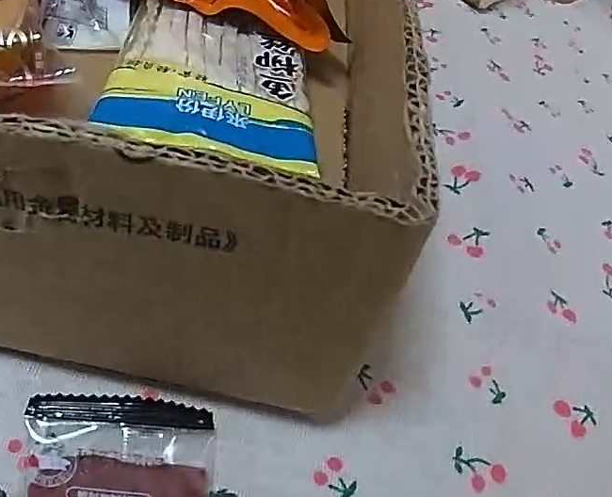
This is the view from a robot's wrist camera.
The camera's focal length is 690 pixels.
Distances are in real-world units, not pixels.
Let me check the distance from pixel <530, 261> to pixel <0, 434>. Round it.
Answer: 19 cm
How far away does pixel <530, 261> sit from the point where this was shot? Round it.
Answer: 25 cm
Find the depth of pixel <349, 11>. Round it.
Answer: 31 cm
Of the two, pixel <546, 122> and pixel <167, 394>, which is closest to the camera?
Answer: pixel <167, 394>
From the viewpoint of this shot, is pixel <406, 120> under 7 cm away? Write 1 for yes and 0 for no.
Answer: 0
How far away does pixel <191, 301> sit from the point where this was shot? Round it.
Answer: 15 cm
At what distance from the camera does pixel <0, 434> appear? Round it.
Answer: 16 cm
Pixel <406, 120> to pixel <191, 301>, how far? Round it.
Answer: 6 cm
